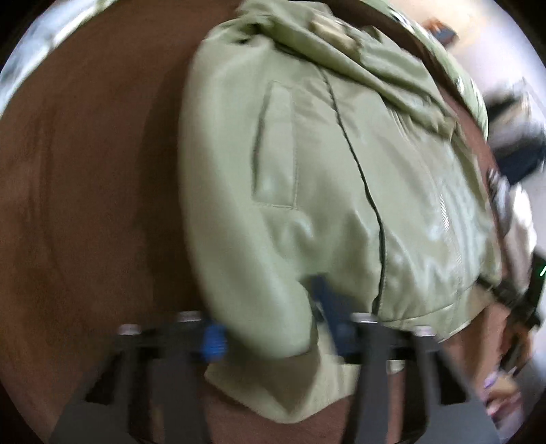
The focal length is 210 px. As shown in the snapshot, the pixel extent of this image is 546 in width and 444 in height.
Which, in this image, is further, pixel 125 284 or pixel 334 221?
pixel 334 221

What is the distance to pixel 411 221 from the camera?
0.504ft

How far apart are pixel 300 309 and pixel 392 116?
10.47 inches

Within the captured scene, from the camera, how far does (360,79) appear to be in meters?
0.22

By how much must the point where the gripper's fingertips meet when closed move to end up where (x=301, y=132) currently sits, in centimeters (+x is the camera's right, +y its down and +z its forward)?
(2.0, -10.4, 1.3)

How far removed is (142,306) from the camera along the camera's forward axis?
3.63 inches

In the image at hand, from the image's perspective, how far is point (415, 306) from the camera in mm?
131

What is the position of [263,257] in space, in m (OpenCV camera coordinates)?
(-0.005, 0.014, 0.093)

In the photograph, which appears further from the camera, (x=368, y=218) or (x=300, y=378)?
(x=368, y=218)

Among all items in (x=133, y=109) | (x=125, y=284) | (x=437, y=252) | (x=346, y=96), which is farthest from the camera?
(x=346, y=96)

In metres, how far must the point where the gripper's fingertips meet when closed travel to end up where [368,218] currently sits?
0.08

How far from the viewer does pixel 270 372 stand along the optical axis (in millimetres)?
95

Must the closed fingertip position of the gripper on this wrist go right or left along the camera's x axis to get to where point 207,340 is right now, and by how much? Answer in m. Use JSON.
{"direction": "left", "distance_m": 0.026}

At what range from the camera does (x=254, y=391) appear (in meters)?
0.09

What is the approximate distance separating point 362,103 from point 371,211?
150 millimetres

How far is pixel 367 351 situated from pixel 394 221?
0.380 ft

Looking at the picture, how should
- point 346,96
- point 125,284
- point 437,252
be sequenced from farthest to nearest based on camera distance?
point 346,96 → point 437,252 → point 125,284

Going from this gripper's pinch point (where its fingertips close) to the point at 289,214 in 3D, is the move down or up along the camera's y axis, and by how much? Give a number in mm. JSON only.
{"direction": "up", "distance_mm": 41}

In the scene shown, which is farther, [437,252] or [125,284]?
[437,252]

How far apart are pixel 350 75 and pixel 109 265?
32.2 cm

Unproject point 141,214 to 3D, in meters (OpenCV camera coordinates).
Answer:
(-0.079, -0.006, 0.105)

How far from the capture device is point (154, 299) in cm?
9.6

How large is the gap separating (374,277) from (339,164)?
84 millimetres

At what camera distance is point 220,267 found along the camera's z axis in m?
0.09

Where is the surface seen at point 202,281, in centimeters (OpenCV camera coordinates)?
(-3.3, 2.6, 8.9)

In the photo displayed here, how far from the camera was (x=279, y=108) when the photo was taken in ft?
0.47

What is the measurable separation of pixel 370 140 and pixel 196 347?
0.21 metres
